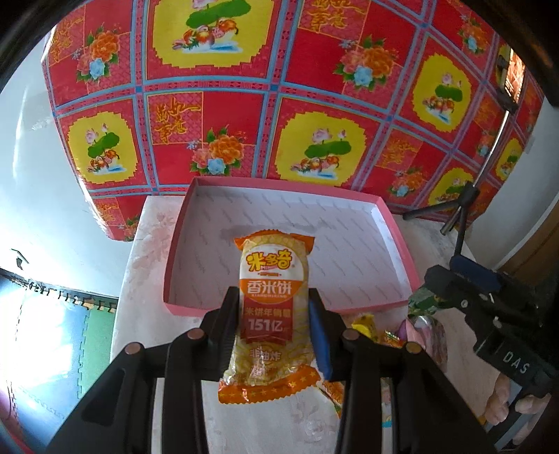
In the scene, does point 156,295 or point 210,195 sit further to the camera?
point 210,195

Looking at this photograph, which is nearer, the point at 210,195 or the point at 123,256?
the point at 210,195

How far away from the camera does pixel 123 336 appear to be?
0.15 m

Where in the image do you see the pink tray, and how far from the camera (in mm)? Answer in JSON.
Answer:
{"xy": [394, 227], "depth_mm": 269}

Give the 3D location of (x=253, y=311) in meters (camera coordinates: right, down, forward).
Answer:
(-0.008, 0.035, 0.096)

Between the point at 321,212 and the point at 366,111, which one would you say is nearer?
the point at 366,111

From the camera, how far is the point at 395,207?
33.5 centimetres

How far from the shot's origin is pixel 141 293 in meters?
0.18

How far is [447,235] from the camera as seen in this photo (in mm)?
337

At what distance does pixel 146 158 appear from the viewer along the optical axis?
0.753ft

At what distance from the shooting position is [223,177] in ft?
0.87

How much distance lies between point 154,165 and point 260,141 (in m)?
0.14

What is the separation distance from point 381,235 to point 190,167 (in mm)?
289

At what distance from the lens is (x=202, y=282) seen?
20.8cm

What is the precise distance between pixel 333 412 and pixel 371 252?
8.19 inches

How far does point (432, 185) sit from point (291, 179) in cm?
26.0

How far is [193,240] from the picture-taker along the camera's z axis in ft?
0.77

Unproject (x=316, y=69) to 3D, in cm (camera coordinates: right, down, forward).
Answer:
(4.7, -17.3, 16.7)
